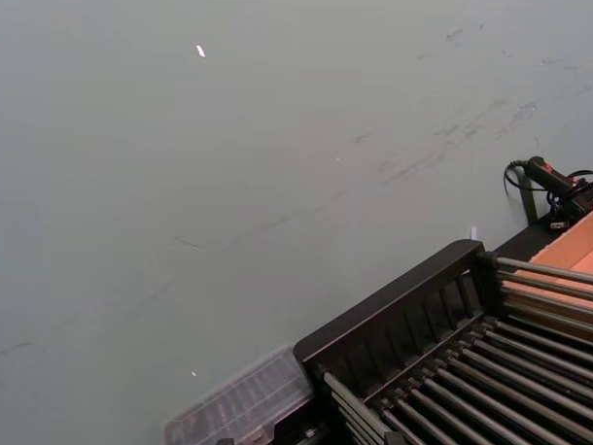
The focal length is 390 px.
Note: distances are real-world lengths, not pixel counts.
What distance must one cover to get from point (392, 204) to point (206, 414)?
1.068ft

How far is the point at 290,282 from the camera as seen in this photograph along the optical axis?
45.2 cm

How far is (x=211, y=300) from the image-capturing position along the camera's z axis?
0.43m

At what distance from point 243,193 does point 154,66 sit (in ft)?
0.48

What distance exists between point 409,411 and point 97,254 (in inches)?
13.45

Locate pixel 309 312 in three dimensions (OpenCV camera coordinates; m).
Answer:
(0.016, 0.110, 0.471)

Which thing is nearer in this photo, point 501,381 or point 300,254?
point 501,381

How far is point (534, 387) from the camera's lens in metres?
0.33

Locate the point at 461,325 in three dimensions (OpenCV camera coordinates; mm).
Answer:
(187, 118, 434)

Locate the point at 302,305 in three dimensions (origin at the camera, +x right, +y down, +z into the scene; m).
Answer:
(0.008, 0.100, 0.466)

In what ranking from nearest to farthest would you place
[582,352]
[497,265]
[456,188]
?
[582,352]
[497,265]
[456,188]

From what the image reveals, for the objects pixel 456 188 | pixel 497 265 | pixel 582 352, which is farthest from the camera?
pixel 456 188

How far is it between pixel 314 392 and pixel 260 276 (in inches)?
5.35

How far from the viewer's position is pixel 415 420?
1.186 feet

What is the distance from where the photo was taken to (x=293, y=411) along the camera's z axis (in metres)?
0.40

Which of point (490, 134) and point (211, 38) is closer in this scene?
point (211, 38)

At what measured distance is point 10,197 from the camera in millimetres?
345

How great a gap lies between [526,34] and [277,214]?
16.20 inches

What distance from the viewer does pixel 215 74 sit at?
0.36 meters

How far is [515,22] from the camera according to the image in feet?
1.59

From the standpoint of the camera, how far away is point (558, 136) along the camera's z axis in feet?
1.89

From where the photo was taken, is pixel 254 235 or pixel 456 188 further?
pixel 456 188

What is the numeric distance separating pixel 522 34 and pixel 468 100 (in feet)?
0.39
